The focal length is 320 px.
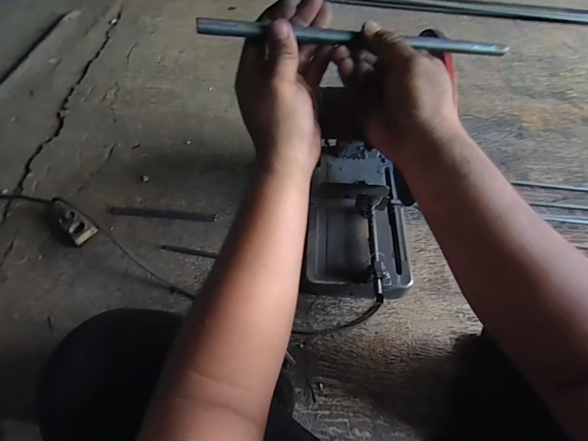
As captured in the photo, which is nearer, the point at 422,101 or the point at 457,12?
the point at 422,101

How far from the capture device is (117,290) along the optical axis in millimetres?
789

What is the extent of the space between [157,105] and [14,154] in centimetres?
48.6

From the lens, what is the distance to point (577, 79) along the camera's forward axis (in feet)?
4.004

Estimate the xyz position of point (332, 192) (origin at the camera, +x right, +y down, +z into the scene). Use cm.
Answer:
(10.3, -7.4, 84.8)

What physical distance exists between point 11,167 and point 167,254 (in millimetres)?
669

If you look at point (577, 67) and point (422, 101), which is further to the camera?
point (577, 67)

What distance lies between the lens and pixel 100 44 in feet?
4.534

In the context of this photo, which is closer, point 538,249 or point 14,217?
point 538,249

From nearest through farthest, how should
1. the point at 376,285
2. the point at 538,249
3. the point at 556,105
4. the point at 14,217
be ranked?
the point at 538,249 < the point at 376,285 < the point at 14,217 < the point at 556,105

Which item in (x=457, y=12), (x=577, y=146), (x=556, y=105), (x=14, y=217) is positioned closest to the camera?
(x=14, y=217)

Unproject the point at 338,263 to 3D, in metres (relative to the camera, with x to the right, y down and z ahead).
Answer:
(0.107, 0.103, 0.758)

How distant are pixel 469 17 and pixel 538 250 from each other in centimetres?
165.9

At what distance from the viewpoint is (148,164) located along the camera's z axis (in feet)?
3.299

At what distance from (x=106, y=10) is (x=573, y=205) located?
2068 millimetres

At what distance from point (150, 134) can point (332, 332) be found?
2.874 feet

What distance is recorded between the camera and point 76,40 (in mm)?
1400

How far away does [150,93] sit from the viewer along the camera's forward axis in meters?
1.195

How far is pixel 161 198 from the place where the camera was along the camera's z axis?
0.939 m

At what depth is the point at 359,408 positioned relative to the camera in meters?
0.659

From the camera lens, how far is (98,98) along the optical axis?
116.9cm

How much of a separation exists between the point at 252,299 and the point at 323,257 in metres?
0.531

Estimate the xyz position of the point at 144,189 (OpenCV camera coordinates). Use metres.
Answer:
(-0.454, -0.093, 0.958)
